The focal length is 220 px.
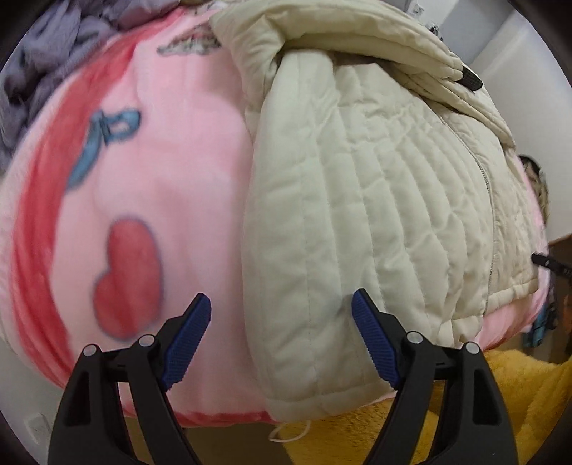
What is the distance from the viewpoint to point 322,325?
9.7 centimetres

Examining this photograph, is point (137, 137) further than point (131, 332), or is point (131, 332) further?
point (137, 137)

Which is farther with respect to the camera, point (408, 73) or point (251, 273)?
point (408, 73)

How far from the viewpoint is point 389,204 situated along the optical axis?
119mm

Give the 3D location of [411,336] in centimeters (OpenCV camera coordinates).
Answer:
(5.0, 3.7, 6.8)

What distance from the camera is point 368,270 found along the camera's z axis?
10.7 centimetres

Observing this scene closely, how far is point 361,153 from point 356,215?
0.162 ft

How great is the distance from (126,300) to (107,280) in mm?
20

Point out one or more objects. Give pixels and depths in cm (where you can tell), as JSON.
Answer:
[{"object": "cream quilted jacket", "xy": [375, 200], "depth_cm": 11.9}, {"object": "yellow fluffy cover", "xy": [531, 384]}, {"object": "pink blanket", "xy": [172, 179], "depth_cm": 14.1}]

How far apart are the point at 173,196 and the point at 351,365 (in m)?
0.150

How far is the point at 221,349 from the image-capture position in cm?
12.2

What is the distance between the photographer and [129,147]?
0.456 ft

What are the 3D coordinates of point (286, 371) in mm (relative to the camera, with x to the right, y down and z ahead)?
(2, 62, 91)

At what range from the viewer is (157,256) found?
0.126 m

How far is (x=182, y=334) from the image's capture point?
0.250ft

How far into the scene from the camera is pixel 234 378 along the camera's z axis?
0.119m

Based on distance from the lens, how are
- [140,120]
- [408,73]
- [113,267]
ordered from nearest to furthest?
[113,267], [140,120], [408,73]

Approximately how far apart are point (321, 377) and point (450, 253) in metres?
0.104
